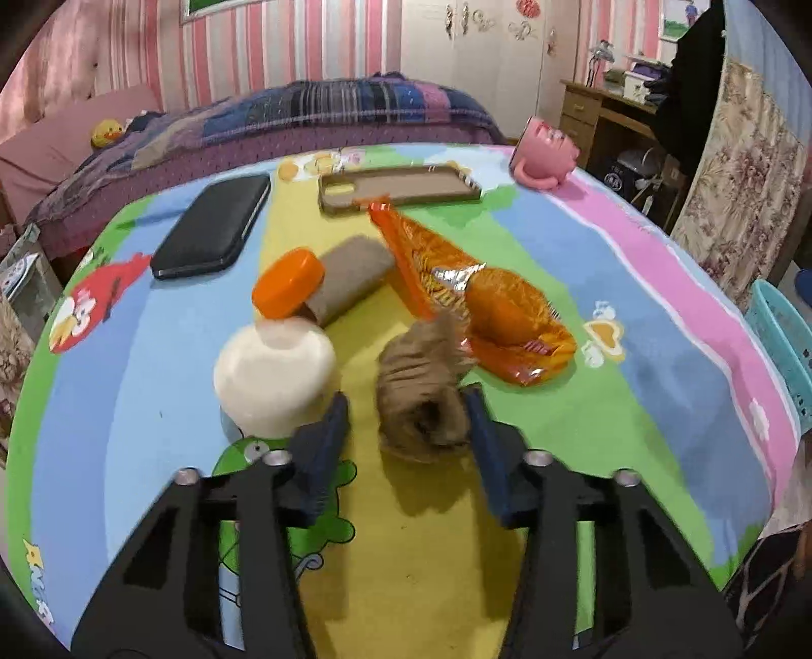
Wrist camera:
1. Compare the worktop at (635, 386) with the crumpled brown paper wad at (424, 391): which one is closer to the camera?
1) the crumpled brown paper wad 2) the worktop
1
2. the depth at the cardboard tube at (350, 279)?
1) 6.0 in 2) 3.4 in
1
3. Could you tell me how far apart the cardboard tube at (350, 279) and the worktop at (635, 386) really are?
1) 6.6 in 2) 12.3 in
1
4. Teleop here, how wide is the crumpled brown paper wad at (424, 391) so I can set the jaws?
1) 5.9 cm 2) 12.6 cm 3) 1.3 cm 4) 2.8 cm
4
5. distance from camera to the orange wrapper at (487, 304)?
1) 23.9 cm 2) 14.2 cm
2
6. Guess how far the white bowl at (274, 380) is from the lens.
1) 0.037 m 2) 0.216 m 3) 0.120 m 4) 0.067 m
3
